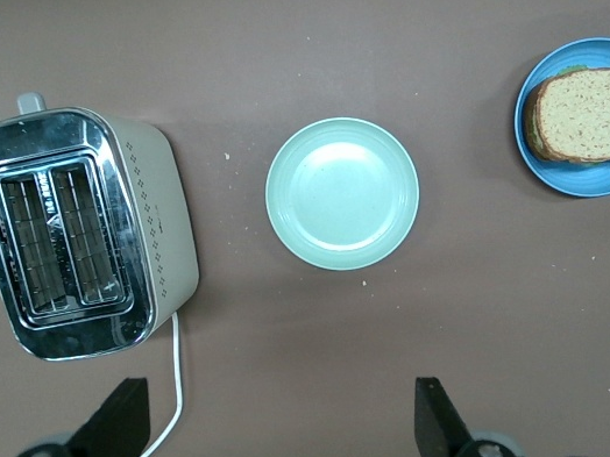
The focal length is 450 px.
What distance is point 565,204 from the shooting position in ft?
1.96

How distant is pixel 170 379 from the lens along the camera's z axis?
0.65m

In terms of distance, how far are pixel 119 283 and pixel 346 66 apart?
15.08 inches

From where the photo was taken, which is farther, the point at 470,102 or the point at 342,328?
the point at 342,328

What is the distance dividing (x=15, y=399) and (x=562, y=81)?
856mm

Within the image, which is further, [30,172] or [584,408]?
[584,408]

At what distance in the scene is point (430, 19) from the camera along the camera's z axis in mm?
574

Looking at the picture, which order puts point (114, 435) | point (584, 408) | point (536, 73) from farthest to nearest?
point (584, 408) > point (536, 73) > point (114, 435)

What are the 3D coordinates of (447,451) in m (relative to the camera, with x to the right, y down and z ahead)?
(0.036, 0.057, 0.114)

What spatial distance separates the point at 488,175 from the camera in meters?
0.60

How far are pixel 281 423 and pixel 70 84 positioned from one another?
557 millimetres

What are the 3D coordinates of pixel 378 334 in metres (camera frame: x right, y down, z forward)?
(0.104, 0.148, 0.632)

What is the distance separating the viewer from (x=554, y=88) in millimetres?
521

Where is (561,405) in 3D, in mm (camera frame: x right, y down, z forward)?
(364, 251, 634)

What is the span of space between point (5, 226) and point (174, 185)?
0.19 metres

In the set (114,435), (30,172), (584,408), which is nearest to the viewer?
(114,435)

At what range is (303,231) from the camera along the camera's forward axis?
0.61 metres

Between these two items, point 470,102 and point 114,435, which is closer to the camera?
point 114,435

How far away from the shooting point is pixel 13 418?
67.3 centimetres

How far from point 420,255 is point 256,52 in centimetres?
34.9

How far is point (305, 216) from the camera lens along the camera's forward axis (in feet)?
2.00

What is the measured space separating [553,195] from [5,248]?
65.0cm

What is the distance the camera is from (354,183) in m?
0.60
